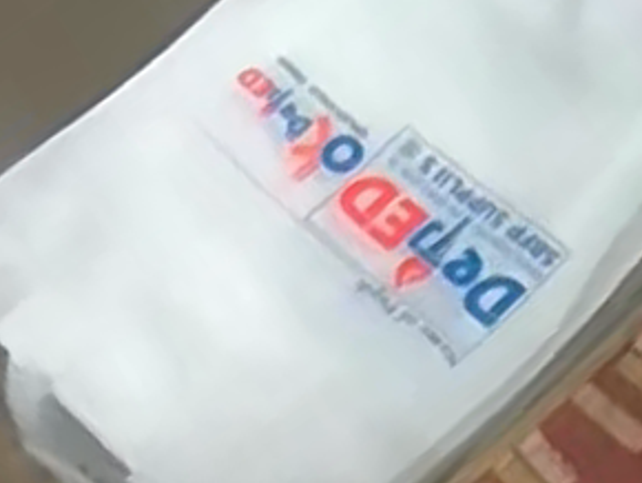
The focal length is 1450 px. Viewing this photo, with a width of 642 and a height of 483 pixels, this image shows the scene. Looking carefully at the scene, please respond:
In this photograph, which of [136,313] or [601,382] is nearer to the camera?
[601,382]

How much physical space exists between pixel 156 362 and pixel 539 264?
0.214 metres

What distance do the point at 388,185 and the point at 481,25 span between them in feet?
0.372

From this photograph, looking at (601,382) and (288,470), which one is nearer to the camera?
(601,382)

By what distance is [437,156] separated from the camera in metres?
0.839

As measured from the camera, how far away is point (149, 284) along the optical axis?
80.6 centimetres

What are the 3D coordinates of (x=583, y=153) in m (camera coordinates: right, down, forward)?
(0.147, -0.049, 0.819)

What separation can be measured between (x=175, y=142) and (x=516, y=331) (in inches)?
8.90

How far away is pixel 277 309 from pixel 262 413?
6.4 cm

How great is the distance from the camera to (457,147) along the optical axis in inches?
33.12

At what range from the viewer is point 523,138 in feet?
2.738

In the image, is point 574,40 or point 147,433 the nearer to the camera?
point 147,433

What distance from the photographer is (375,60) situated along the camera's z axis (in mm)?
861

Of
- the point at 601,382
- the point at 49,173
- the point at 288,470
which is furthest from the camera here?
the point at 49,173

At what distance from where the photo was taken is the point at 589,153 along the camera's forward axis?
817 millimetres

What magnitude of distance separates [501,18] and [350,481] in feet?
0.968

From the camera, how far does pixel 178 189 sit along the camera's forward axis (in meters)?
0.832

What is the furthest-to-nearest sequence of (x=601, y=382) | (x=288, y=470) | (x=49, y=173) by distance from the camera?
(x=49, y=173), (x=288, y=470), (x=601, y=382)

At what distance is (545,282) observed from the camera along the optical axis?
78.1 cm

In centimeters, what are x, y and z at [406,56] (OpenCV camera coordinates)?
(5.0, -10.8, 85.9)

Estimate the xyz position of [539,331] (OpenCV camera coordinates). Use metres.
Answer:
(0.116, 0.048, 0.768)

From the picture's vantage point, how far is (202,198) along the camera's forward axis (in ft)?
2.729

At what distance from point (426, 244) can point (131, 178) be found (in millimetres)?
172
